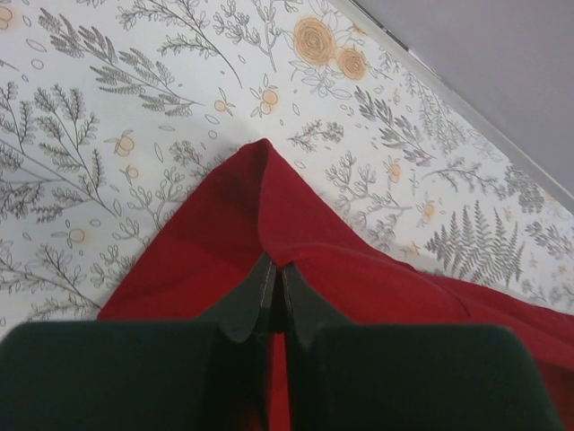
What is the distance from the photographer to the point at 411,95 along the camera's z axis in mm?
338

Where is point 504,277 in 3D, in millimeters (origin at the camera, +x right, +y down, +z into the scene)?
(258, 67, 401)

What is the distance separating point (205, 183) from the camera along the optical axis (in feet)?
0.848

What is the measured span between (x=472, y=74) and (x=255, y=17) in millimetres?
231

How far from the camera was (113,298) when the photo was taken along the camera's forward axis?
23.7cm

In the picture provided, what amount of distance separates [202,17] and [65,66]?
10.1cm

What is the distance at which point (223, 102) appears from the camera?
26.6cm

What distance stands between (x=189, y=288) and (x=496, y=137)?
0.366 m

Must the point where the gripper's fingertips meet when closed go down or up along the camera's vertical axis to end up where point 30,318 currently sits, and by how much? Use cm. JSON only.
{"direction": "down", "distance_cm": 4.5}

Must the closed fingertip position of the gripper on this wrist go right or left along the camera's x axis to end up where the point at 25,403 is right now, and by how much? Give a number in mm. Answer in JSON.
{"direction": "left", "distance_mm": 20}

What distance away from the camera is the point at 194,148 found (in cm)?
25.8

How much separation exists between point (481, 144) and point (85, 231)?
38.8cm

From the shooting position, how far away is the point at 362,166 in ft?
1.043

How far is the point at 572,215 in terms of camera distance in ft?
1.479

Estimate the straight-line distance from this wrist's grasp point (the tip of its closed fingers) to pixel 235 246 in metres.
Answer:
0.120

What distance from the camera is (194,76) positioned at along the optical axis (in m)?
0.257

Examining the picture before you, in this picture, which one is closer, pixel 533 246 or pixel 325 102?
pixel 325 102

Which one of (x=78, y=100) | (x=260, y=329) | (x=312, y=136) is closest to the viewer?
(x=260, y=329)

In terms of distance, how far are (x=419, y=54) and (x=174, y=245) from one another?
11.75 inches

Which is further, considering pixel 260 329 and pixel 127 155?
pixel 127 155

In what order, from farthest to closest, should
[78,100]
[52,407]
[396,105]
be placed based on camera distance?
1. [396,105]
2. [78,100]
3. [52,407]

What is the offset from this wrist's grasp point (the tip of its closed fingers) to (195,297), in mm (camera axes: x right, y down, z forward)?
(-60, 39, 106)

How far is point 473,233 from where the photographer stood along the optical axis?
37.8 cm

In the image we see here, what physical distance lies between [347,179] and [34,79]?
23.9 cm

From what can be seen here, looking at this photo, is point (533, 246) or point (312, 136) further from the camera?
point (533, 246)

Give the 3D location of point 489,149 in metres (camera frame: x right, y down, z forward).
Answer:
(0.231, -0.076, 0.384)

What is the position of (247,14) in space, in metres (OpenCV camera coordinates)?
(-0.025, -0.158, 0.271)
